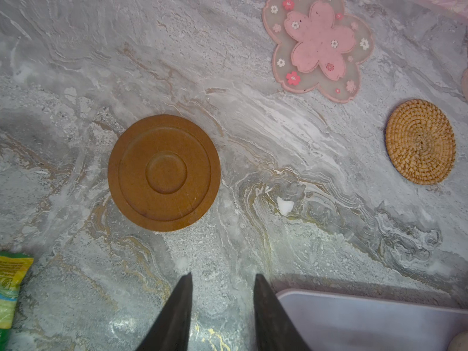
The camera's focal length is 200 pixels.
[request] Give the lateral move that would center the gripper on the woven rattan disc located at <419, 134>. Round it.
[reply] right 26 cm
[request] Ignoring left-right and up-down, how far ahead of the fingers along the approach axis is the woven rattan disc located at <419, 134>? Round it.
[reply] 19 cm
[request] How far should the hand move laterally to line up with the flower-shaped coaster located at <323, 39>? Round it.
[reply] right 13 cm
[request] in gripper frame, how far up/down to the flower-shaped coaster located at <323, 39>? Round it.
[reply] up 12 cm
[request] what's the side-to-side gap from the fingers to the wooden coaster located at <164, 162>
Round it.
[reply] left 6 cm
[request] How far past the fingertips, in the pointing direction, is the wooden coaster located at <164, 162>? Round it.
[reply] 12 cm
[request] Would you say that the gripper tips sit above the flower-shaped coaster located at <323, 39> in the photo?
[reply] no
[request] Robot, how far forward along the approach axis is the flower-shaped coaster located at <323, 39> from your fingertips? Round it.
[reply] 24 cm
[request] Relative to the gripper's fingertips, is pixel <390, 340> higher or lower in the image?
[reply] lower
